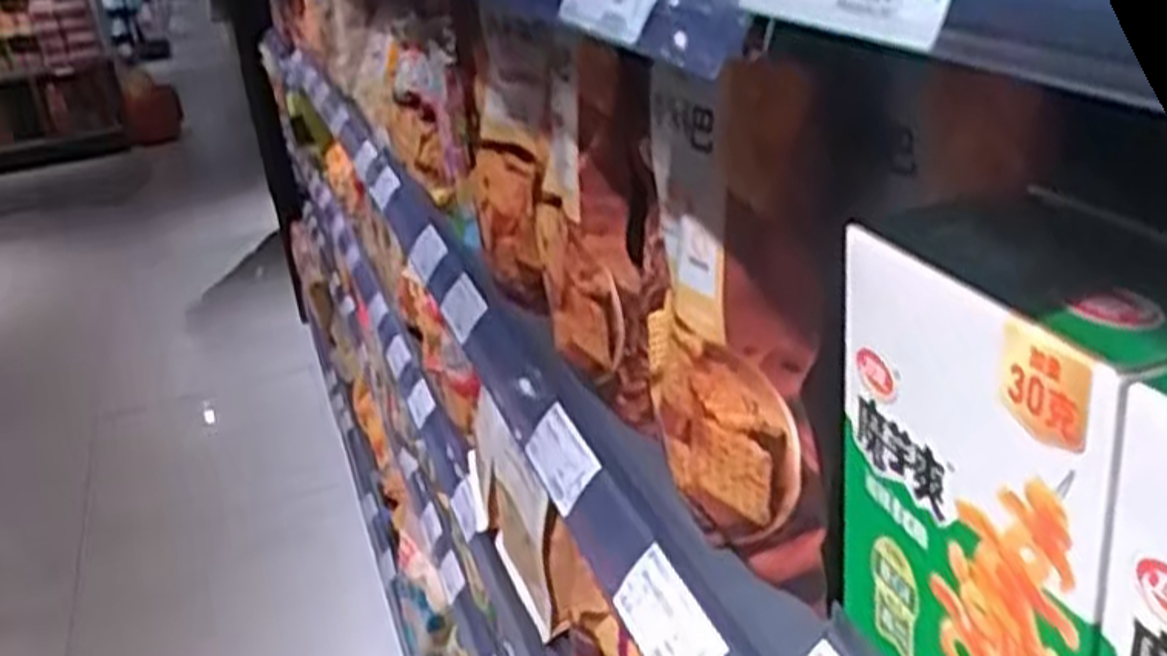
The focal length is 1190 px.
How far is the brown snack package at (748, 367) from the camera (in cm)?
54.1
